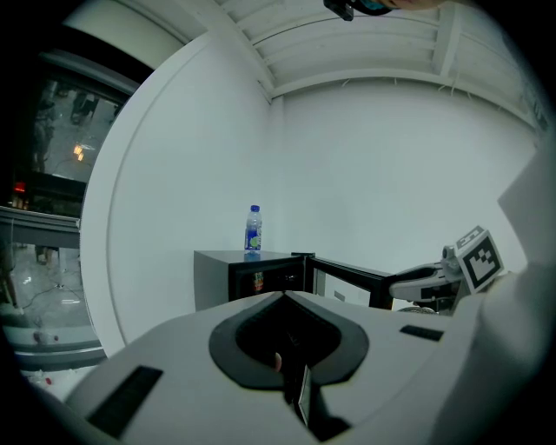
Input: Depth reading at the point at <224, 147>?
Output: 27.3 in
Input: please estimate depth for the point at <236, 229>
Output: 30.7 in
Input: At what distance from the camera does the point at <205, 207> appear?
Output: 23.4 in
